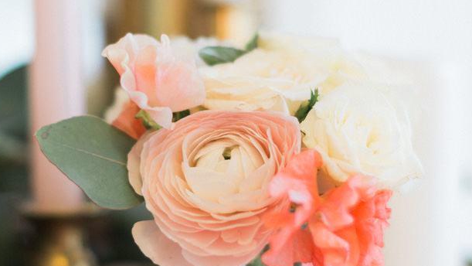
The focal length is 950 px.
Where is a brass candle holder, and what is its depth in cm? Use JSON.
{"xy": [61, 254], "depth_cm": 56.6}
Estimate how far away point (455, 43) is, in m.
0.777
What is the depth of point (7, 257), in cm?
61.4
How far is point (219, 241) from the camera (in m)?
0.397
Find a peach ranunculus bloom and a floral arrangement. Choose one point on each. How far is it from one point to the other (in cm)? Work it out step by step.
Peach ranunculus bloom: at (210, 188), depth ≈ 39.2 cm
Floral arrangement: at (249, 155), depth ≈ 39.7 cm
Gap in the image plane ≈ 2.1 cm
Depth gap = 39.7 − 39.2 = 0.5 cm
Distance = √(gap in the image plane² + depth gap²) = √(2.1² + 0.5²) = 2.2 cm
